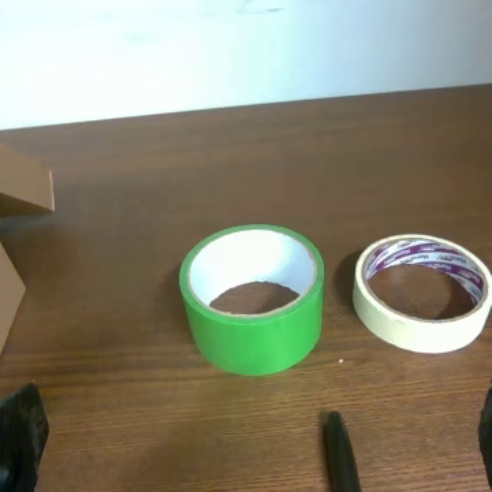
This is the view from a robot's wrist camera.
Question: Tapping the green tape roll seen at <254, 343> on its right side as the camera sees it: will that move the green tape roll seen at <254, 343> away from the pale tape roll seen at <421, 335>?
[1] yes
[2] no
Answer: 1

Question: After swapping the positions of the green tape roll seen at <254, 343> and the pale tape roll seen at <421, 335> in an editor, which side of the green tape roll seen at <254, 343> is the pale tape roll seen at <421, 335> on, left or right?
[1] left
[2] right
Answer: 1

